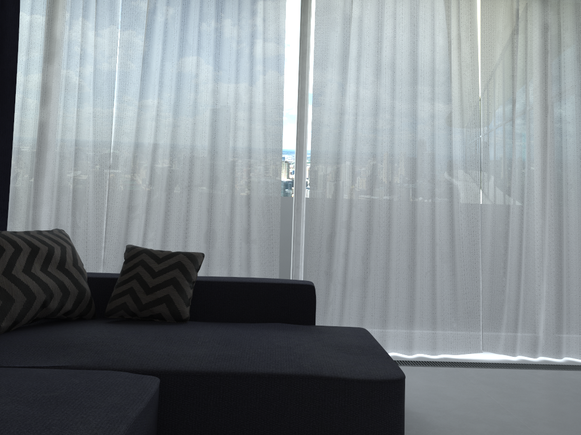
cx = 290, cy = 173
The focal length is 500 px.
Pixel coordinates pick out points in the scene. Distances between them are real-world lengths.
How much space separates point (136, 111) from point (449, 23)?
2.14 metres

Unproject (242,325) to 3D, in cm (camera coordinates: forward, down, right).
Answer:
(233, 71, -22)

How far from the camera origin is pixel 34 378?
1512 millimetres

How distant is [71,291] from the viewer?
2311 millimetres

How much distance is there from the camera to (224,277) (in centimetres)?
262

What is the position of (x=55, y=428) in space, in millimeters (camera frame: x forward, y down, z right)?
(1177, 601, -552)

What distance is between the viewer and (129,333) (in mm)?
2021

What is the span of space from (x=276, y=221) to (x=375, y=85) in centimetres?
110

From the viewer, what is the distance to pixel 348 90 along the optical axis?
131 inches

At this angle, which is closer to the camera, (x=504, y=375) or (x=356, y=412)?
(x=356, y=412)

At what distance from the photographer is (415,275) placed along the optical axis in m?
3.15

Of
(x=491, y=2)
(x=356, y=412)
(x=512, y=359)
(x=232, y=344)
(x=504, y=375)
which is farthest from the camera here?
(x=491, y=2)

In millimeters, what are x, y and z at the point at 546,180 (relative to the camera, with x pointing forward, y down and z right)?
(3238, 53, 1655)

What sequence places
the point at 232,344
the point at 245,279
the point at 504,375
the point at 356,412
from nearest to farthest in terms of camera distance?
the point at 356,412 → the point at 232,344 → the point at 245,279 → the point at 504,375

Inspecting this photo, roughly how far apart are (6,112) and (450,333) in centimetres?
314

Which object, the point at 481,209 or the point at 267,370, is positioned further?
the point at 481,209

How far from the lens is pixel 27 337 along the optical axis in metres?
1.96

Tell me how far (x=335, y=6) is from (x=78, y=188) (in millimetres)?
2053

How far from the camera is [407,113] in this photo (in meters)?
3.28

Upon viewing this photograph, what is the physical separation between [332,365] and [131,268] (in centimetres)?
115

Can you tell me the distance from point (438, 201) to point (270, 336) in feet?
5.36

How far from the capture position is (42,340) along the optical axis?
1915 millimetres

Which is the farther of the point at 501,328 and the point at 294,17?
the point at 294,17
